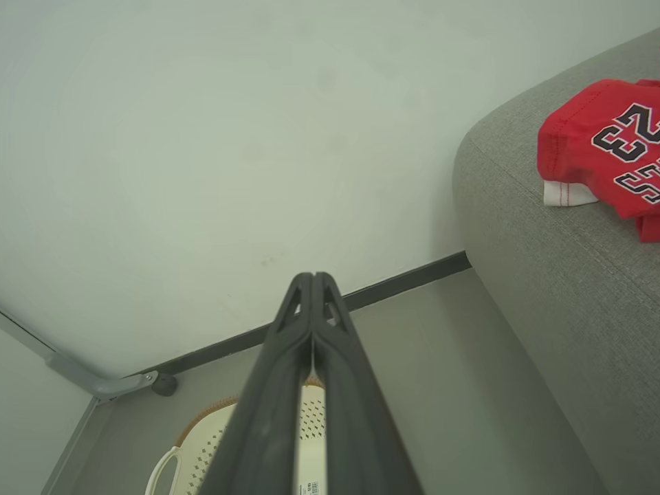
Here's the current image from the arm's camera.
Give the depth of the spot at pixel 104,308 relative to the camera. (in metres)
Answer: 0.731 m
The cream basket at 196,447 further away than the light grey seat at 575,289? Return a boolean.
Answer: True
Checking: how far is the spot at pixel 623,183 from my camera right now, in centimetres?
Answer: 19.3 cm
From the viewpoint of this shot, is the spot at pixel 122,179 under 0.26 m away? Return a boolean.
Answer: False
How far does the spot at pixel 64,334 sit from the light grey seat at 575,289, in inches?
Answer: 39.2 in
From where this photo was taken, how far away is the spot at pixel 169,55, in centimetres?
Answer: 47.0 cm
